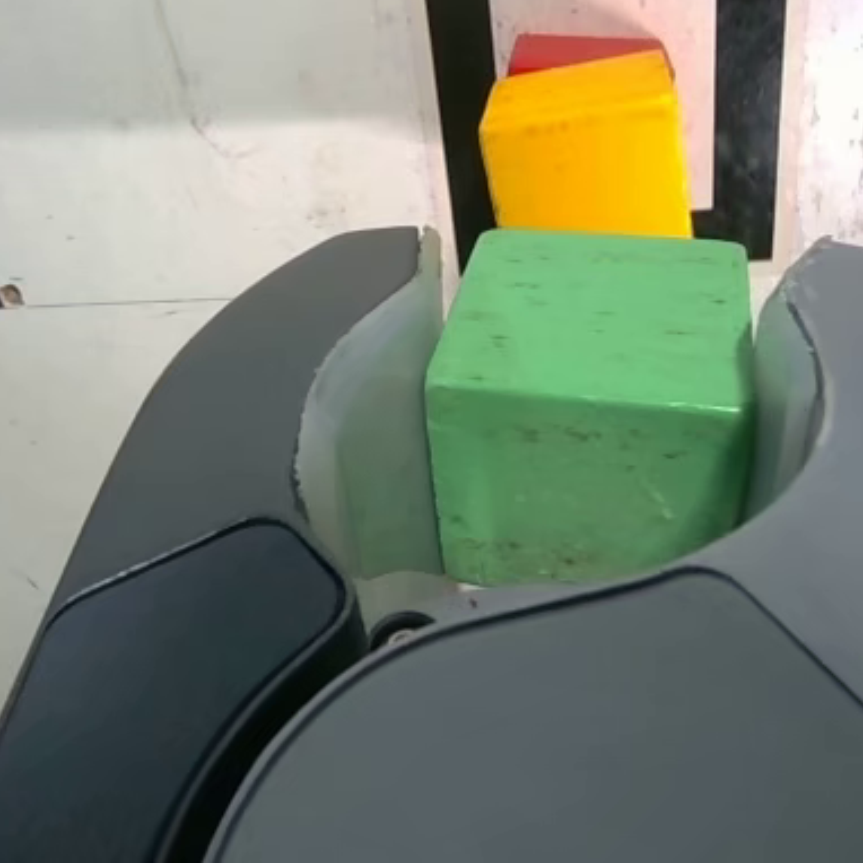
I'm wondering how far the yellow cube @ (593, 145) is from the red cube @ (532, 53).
2.3 inches

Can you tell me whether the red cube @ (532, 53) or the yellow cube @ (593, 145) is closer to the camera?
the yellow cube

